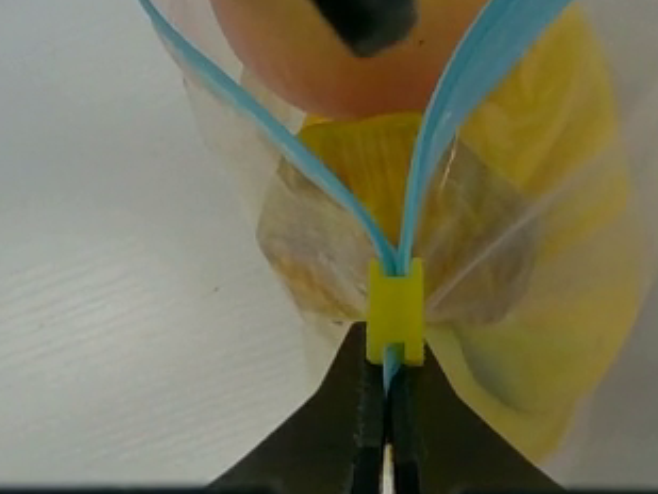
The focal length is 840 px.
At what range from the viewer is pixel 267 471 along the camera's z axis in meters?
0.08

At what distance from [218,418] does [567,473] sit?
11.9 centimetres

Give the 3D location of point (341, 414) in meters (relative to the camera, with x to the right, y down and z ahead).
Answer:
(0.002, 0.020, 0.101)

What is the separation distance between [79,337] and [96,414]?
0.093ft

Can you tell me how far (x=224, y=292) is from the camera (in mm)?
300

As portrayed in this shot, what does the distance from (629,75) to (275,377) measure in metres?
0.16

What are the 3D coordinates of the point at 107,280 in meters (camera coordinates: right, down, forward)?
(-0.080, 0.012, 0.309)

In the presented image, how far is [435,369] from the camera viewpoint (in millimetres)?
119

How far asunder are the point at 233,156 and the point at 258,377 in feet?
0.26

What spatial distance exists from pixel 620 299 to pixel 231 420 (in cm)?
13.8

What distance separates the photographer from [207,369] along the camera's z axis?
29.5 centimetres

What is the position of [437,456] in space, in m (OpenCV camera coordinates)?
(0.011, 0.022, 0.087)

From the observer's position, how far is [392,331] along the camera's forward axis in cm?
12.3

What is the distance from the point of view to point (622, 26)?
0.28 metres

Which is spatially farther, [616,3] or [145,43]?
[145,43]

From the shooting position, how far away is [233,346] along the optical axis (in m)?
0.30

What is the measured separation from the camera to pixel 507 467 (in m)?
0.08

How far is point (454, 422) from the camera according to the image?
9.8 cm

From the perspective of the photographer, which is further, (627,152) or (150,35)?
(150,35)

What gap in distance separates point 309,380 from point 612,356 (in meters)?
0.10
